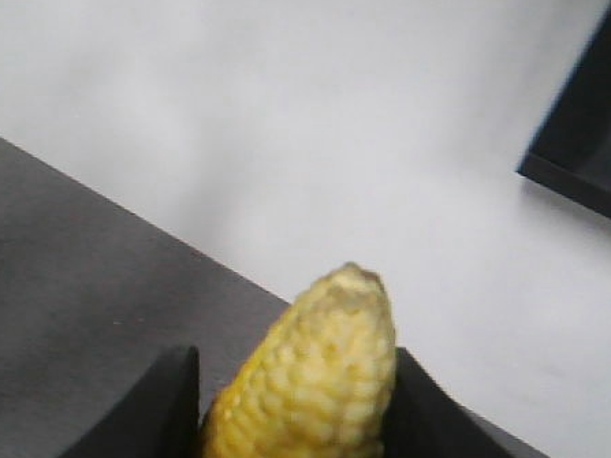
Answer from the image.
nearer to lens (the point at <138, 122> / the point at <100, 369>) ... The point at <100, 369>.
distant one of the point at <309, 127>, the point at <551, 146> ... The point at <309, 127>.
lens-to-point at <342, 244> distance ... 0.714 m.
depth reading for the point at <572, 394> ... 0.680 m.
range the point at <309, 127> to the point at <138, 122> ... 0.214 m.
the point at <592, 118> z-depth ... 0.480 m.
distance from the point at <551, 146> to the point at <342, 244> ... 0.268 m.
